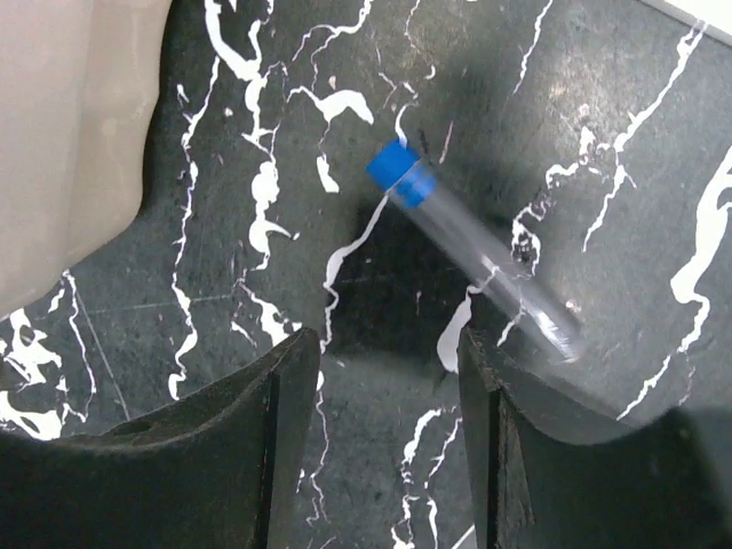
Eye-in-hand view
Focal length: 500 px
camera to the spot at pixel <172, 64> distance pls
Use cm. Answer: Approx. 15 cm.
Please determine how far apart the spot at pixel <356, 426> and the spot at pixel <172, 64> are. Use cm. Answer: Approx. 13 cm.
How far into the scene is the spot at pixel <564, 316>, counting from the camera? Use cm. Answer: Approx. 15 cm.
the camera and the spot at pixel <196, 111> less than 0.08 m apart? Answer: No.
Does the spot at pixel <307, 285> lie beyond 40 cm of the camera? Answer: No.
